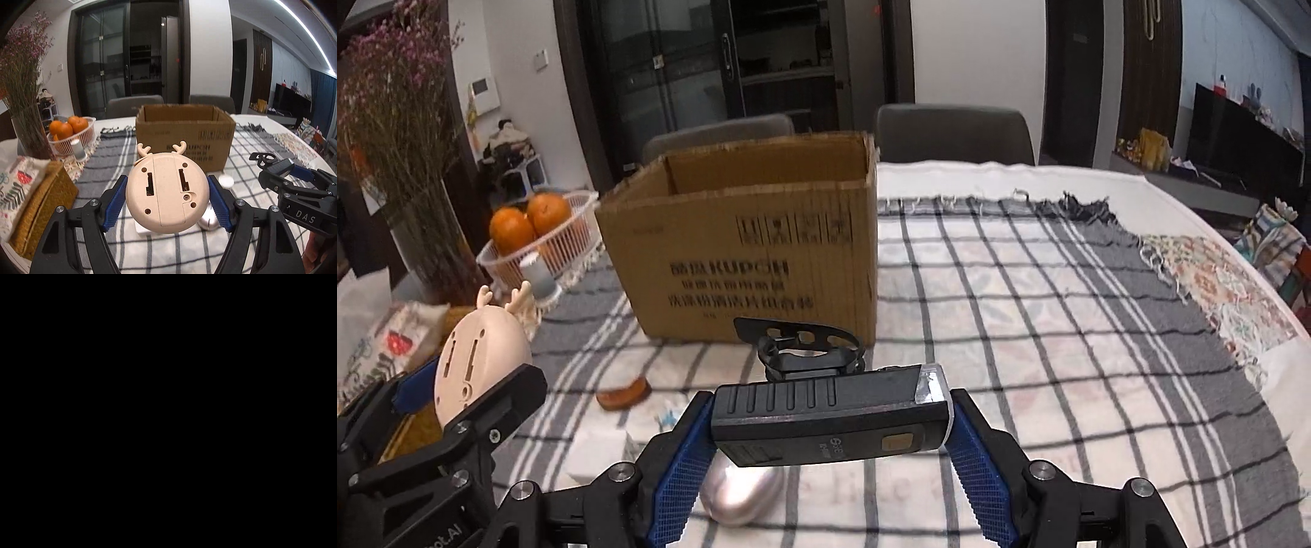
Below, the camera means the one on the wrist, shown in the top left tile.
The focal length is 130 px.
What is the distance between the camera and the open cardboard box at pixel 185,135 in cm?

26.9 centimetres

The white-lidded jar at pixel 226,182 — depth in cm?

26.2 centimetres

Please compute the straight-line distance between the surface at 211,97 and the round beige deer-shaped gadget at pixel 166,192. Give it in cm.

87.6 centimetres

